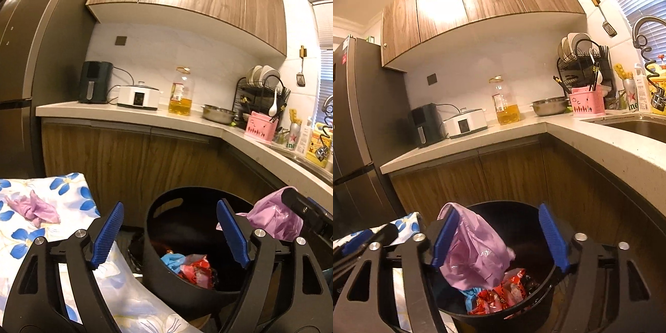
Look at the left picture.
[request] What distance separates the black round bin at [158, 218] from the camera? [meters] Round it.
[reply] Estimated at 0.28 meters.
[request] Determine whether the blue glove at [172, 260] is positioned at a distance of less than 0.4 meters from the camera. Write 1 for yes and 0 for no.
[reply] 1
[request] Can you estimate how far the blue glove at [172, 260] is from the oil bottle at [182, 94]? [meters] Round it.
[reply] Looks like 0.95 meters.
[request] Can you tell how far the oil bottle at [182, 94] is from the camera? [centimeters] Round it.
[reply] That's 95 centimeters.
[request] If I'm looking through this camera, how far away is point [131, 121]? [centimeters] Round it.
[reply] Close to 66 centimeters.
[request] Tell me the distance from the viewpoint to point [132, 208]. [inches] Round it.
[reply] Roughly 35 inches.
